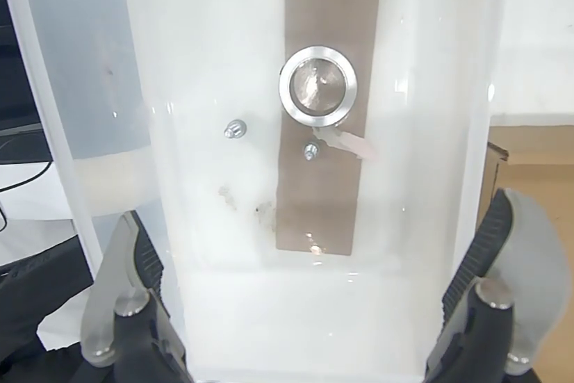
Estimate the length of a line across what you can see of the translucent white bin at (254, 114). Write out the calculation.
True size ~ 25.6 cm
Edges: (42, 114), (488, 114)
Size in the image = 488 - 42 = 446 px
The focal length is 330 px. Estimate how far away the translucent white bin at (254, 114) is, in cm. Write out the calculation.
Distance = focal length * true size / size in the image = 330 * 25.6 / 446 = 18.9 cm
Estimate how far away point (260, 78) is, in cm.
22.4
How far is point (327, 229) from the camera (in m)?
0.264
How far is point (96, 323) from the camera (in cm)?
8.5
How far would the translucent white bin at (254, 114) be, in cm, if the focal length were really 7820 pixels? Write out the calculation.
Distance = focal length * true size / size in the image = 7820 * 25.6 / 446 = 448.9 cm
